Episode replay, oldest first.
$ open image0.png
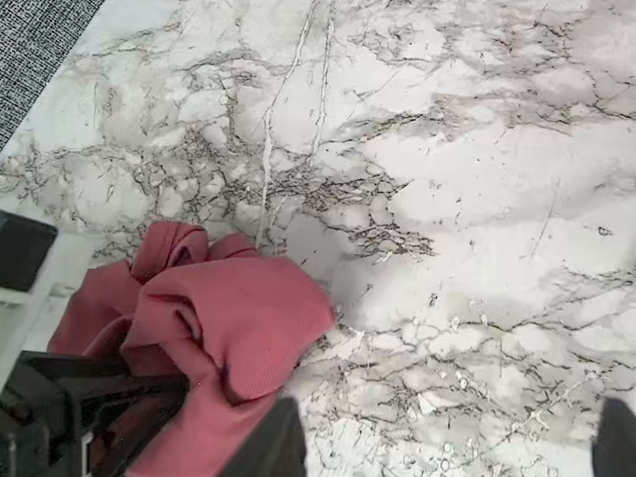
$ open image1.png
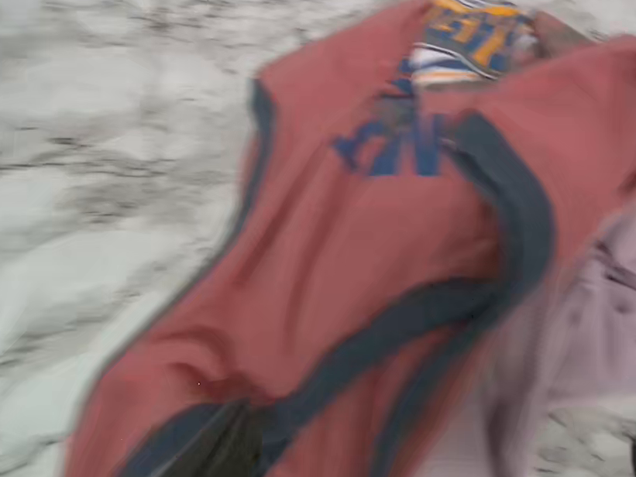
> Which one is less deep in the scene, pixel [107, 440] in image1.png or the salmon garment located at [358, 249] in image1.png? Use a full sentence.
For pixel [107, 440] in image1.png versus the salmon garment located at [358, 249] in image1.png, closer to the camera is the salmon garment located at [358, 249] in image1.png.
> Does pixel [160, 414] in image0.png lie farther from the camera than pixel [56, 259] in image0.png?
Yes.
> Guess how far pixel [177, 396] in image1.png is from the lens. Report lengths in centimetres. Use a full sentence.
Looking through the camera, pixel [177, 396] in image1.png is about 23.1 centimetres away.
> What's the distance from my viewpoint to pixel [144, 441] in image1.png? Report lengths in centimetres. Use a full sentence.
Relative to the camera, pixel [144, 441] in image1.png sits at a depth of 22.6 centimetres.
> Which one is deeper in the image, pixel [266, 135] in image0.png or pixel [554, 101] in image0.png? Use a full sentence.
Between pixel [554, 101] in image0.png and pixel [266, 135] in image0.png, the object deeper in the scene is pixel [266, 135] in image0.png.
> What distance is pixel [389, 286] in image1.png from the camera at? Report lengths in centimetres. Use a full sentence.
The picture puts pixel [389, 286] in image1.png at a depth of 20.2 centimetres.
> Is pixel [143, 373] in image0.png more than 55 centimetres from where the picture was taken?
No.
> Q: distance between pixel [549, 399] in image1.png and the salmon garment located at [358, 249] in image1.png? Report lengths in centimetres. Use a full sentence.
The direct distance between pixel [549, 399] in image1.png and the salmon garment located at [358, 249] in image1.png works out to 10.4 centimetres.
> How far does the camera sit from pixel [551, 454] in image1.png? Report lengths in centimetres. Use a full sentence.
The estimated depth of pixel [551, 454] in image1.png from the camera is 22.5 centimetres.
